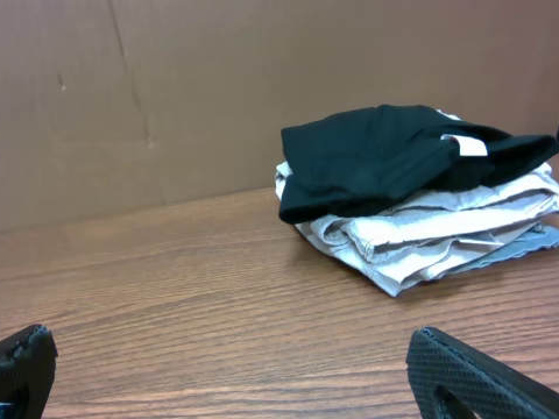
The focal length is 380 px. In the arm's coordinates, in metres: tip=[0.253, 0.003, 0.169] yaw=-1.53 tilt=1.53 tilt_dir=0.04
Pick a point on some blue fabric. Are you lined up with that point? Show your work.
Blue fabric: pixel (543, 238)
Where the gripper would land if lowered vertically: below the picture
Gap right in the picture ≈ 0.275 m
Gap up in the picture ≈ 0.240 m
Picture right, in the arm's axes = (cos(yaw), sin(yaw)) = (cos(-1.53), sin(-1.53)) = (0.041, -0.999)
Picture up, in the arm's axes = (-sin(yaw), cos(yaw)) = (0.999, 0.041)
Move = gap right * picture right + gap up * picture up = 0.275 * (0.041, -0.999) + 0.240 * (0.999, 0.041) = (0.251, -0.265) m
New position = tip + move = (0.253, 0.003) + (0.251, -0.265) = (0.504, -0.262) m
Length of the move = sqrt(0.251^2 + (-0.265)^2) = 0.365 m
Lined up (within 0.02 m)? 0.365 >= 0.02, so no
